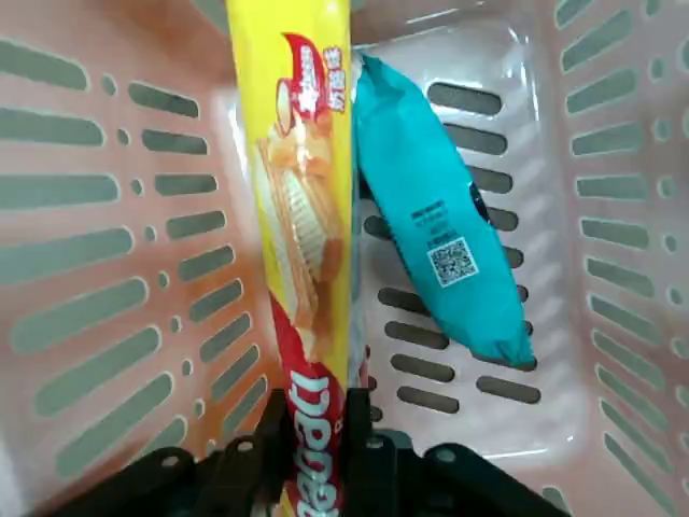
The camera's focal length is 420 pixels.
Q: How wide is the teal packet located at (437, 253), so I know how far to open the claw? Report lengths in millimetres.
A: Approx. 35 millimetres
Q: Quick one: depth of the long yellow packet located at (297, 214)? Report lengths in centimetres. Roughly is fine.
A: Approx. 10 centimetres
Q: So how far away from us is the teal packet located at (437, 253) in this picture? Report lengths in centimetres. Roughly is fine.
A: Approx. 16 centimetres
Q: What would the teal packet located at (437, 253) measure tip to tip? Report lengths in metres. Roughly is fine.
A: Approx. 0.12 metres
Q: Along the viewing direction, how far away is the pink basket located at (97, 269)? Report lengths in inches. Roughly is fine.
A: Approx. 5 inches
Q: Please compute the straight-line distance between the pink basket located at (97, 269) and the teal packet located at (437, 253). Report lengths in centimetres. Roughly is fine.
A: Approx. 11 centimetres
